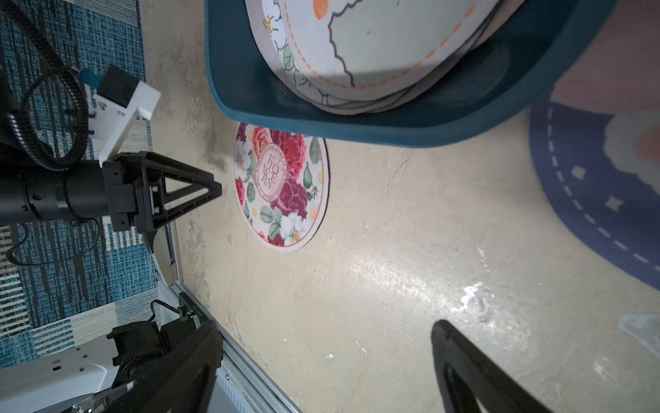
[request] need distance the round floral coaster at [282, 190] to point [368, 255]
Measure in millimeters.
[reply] 130 mm
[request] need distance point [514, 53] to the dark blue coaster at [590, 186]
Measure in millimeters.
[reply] 76 mm
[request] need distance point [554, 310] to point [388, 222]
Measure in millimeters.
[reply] 111 mm
